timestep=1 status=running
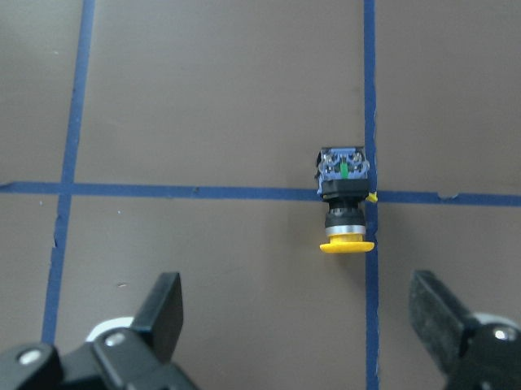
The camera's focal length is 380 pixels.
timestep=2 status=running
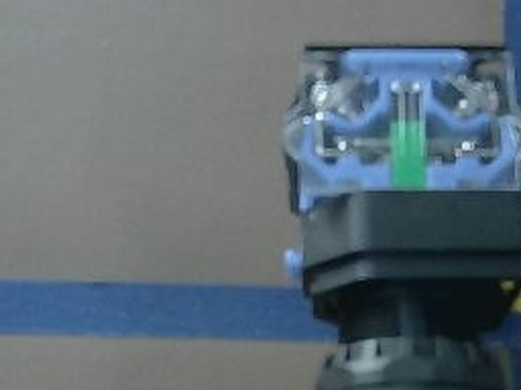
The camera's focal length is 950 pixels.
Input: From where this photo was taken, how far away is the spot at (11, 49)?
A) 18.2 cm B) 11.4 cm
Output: A
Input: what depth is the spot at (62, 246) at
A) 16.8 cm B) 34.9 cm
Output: A
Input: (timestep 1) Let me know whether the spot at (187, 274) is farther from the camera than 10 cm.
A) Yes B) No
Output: A
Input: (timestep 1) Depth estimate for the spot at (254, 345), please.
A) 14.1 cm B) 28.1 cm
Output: B
